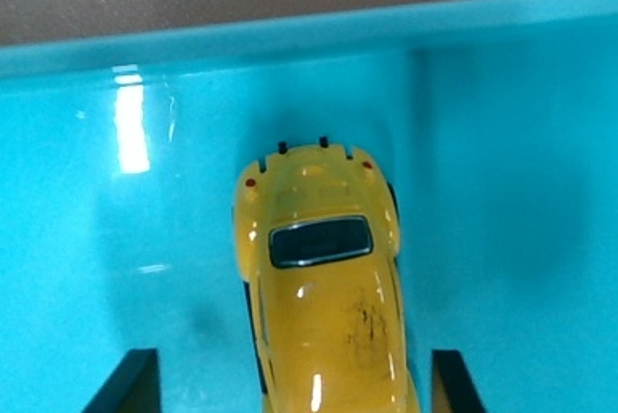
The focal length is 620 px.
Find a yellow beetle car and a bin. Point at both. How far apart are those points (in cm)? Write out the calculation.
Yellow beetle car: at (326, 322), depth: about 14.4 cm
Bin: at (10, 275), depth: about 17.7 cm
Gap across the image: about 9.1 cm
Depth gap = 17.7 - 14.4 = 3.3 cm
Straight-line distance = sqrt(gap across the image^2 + depth gap^2) = sqrt(9.1^2 + 3.3^2) = 9.7 cm
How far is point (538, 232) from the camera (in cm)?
19.4
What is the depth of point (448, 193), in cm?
18.8
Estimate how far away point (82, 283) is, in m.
0.180
